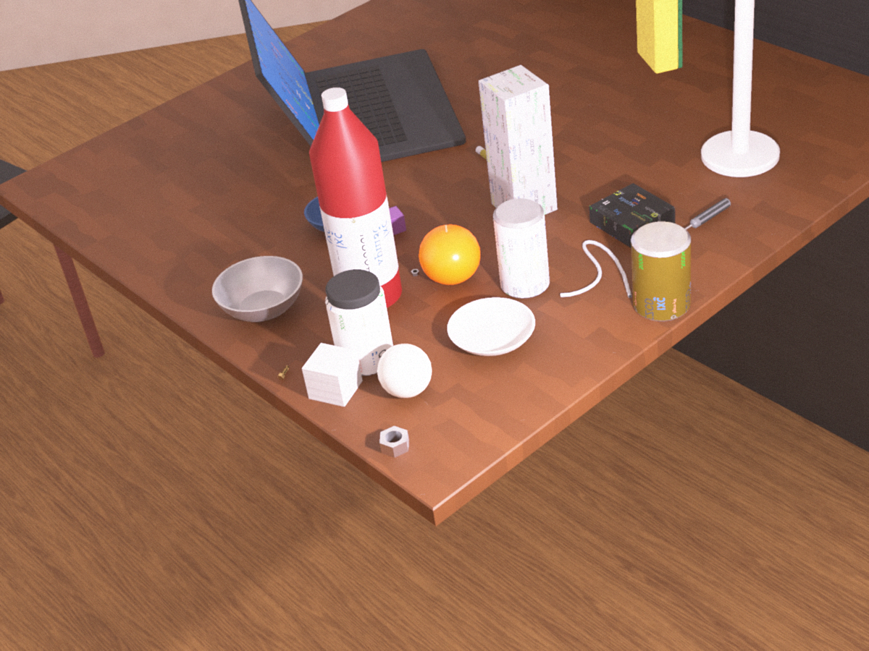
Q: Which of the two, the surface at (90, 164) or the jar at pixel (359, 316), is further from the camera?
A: The surface at (90, 164)
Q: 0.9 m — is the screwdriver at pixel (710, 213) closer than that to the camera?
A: Nope
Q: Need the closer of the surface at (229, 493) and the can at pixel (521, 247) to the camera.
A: The can at pixel (521, 247)
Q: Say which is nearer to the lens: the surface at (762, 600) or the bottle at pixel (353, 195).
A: The bottle at pixel (353, 195)
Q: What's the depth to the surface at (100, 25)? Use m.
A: About 4.25 m
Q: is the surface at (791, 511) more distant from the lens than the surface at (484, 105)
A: Yep
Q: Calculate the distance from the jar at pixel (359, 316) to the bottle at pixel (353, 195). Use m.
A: About 0.16 m
